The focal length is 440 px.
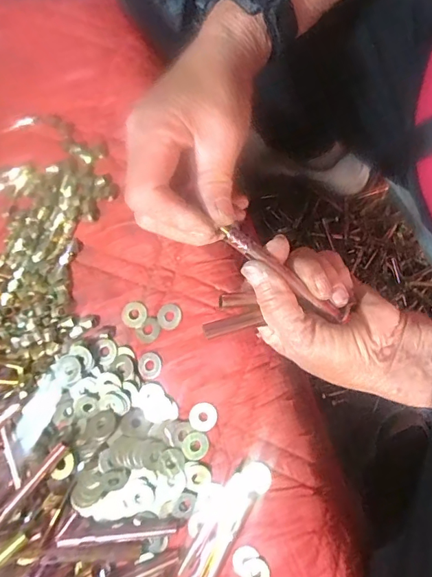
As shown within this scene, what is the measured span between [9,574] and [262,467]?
8.02 inches

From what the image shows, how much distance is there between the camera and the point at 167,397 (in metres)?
0.406

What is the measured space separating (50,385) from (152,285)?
0.118 meters

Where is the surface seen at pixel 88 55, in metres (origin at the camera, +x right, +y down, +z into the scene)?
(-0.116, -0.226, 0.444)

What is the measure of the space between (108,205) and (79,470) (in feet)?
0.729

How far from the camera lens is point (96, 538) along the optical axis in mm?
400

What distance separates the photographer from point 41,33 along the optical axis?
0.462 metres

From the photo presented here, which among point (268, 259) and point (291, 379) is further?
point (291, 379)

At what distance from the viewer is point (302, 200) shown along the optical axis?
777 mm

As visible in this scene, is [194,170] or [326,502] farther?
[326,502]

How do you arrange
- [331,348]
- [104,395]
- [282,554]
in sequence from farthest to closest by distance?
[104,395], [282,554], [331,348]

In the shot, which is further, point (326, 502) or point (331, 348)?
point (326, 502)

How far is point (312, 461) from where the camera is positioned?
37.6 cm

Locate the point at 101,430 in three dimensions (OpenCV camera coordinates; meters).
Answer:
(-0.086, 0.113, 0.411)

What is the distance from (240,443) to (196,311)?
115mm

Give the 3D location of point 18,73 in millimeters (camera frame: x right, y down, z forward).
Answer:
(-183, -214, 468)

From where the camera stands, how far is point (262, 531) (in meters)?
0.371

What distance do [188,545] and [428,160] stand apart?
1.202ft

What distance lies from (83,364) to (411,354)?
279mm

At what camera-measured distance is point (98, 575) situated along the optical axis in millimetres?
400

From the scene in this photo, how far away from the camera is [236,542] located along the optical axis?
377 mm

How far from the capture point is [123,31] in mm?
437

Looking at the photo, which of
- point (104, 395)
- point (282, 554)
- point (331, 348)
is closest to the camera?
point (331, 348)
